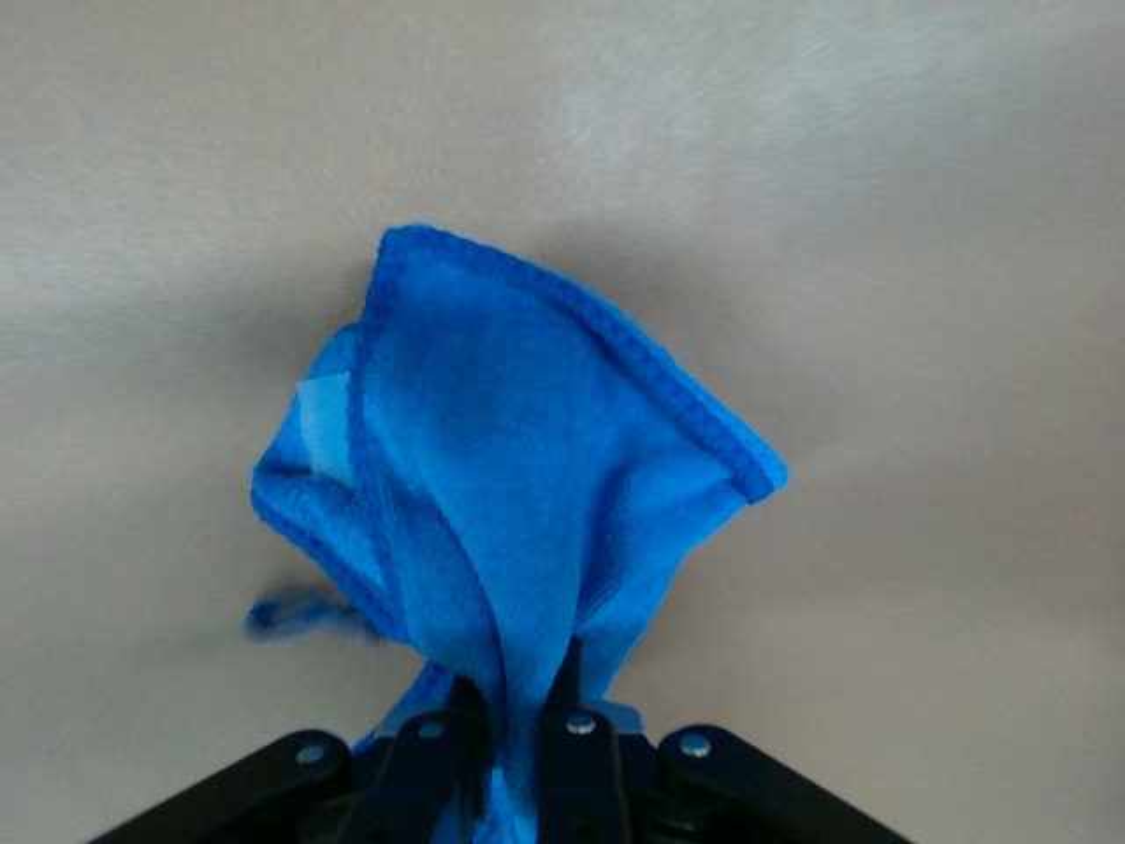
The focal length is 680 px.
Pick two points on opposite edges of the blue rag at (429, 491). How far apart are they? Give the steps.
Physical size ≈ 9.8 cm
Opposite edges: (296, 399), (637, 637)
Size in the image = √((637 - 296)² + (637 - 399)²) = 416 px
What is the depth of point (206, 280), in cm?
16.2
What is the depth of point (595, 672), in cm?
15.4
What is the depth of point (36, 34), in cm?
14.7
